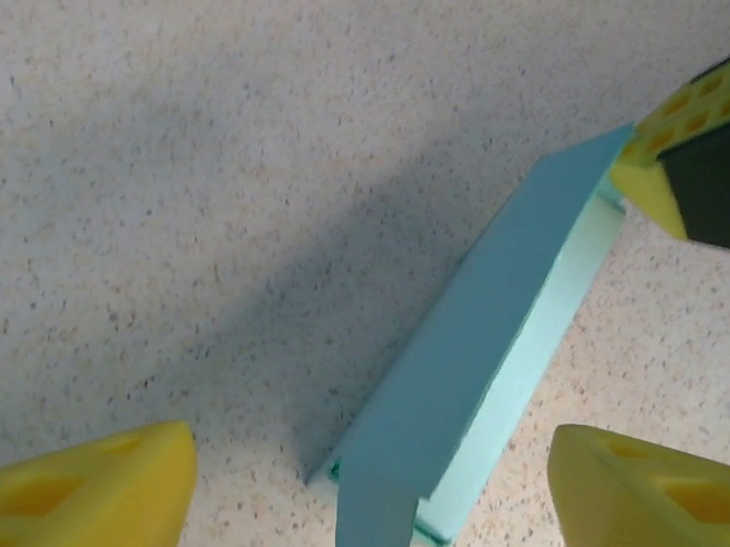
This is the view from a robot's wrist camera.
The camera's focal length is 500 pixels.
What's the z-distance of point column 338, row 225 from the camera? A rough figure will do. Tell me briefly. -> About 29 cm from the camera.
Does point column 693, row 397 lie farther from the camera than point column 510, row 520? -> Yes
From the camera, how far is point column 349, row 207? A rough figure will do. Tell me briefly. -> Maybe 30 cm.
